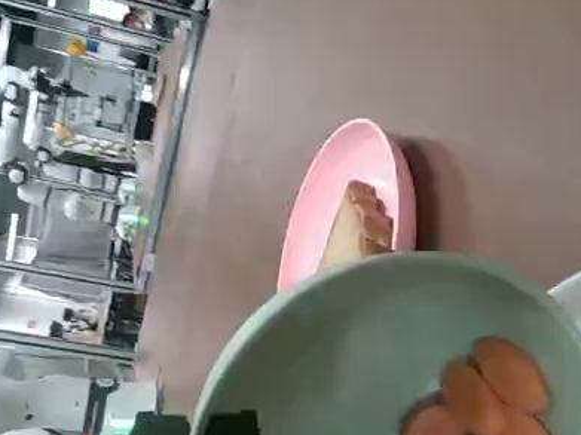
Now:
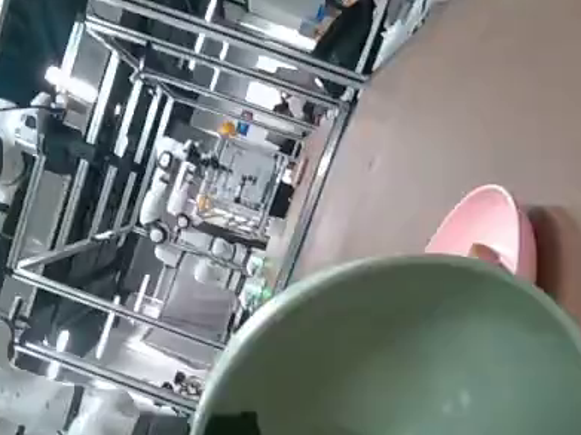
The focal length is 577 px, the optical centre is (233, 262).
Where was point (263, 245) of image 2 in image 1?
[133, 168]
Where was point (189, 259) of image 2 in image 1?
[56, 195]
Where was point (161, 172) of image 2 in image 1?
[9, 106]
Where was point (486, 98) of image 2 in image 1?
[344, 15]
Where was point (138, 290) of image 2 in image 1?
[8, 231]
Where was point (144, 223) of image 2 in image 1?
[1, 164]
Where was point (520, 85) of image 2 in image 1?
[378, 1]
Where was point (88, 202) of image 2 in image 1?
out of view
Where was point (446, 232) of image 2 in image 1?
[320, 167]
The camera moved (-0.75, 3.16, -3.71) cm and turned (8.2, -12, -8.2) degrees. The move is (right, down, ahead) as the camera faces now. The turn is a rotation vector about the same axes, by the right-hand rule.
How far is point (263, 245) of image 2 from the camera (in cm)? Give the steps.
In image 1: (133, 168)
Lens distortion: small
Without the rotation = (133, 168) rotated by (-8.2, 12, 8.2) degrees = (263, 248)
Parallax in y = 248 - 245 = 3 px, too small to triangulate
Depth by eye ~ 414.3 cm
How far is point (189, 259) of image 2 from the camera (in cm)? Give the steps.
In image 1: (56, 195)
Lens distortion: small
Without the rotation = (56, 195) rotated by (-8.2, 12, 8.2) degrees = (188, 264)
Parallax in y = 264 - 259 = 5 px, too small to triangulate
Depth by eye ~ 355.7 cm
